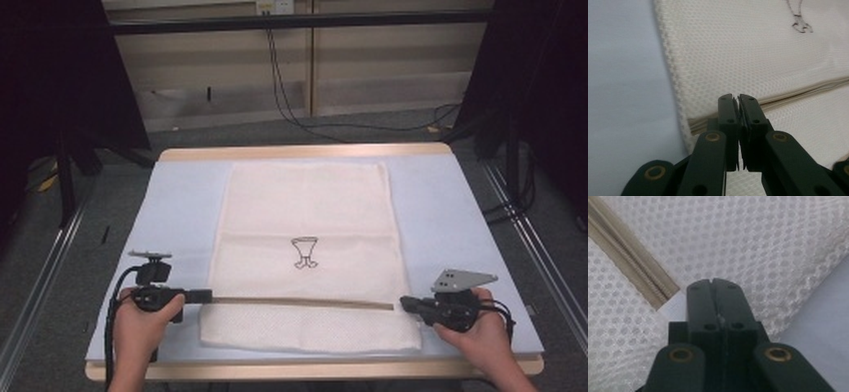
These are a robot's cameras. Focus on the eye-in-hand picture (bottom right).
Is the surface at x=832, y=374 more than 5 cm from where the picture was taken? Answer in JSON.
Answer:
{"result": true}
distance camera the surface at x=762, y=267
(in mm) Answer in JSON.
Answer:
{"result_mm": 103}
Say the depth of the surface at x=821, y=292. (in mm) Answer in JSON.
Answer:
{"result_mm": 108}
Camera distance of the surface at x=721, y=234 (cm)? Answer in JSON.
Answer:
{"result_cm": 11.3}
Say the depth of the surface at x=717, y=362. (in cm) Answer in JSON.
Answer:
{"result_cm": 7.5}
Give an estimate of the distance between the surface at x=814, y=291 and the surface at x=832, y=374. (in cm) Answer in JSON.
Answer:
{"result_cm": 3.2}
